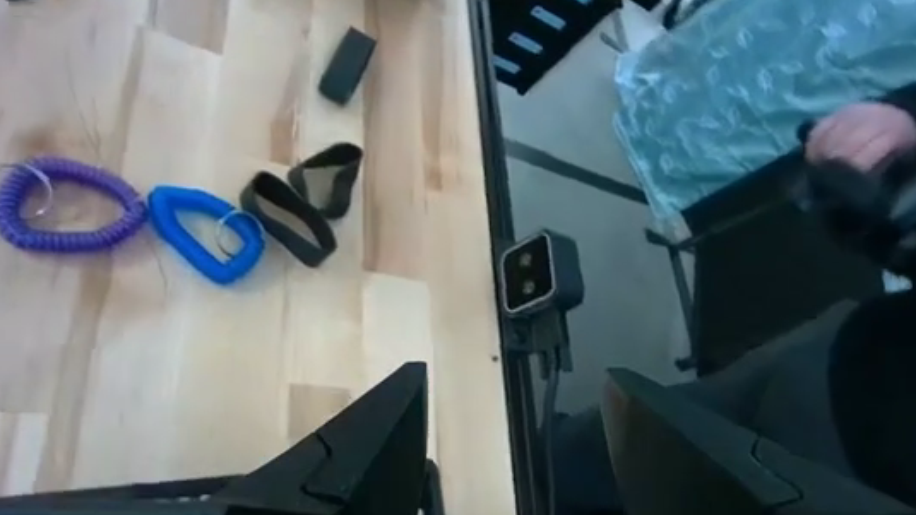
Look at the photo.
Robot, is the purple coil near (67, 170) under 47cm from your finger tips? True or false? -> true
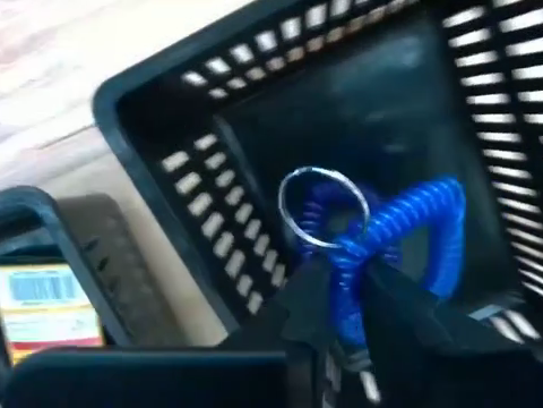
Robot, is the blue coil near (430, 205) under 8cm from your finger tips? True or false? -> true
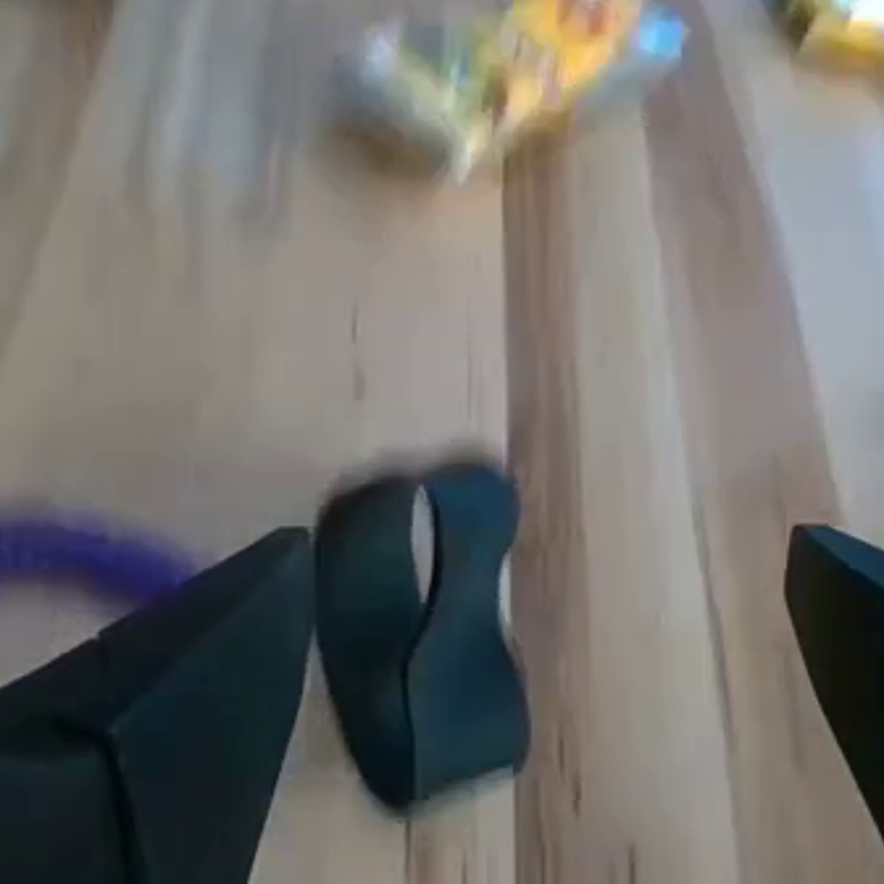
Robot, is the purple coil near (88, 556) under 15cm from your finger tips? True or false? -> true
